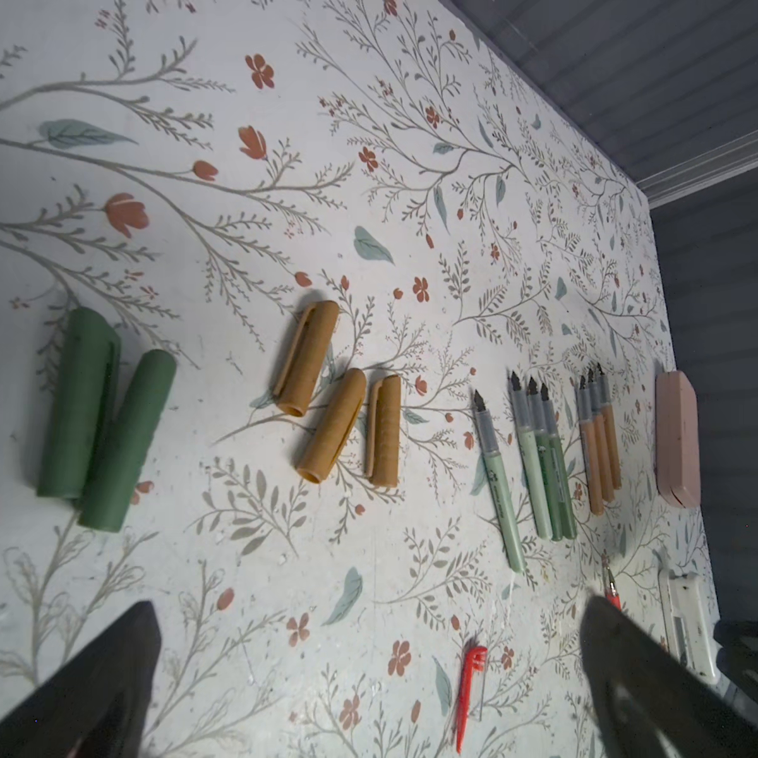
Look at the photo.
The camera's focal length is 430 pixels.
**Question:** Camera-to-pen cap at x=331, y=435 range (centimeters)? Round it. Leave out the unit.
**Answer:** 20

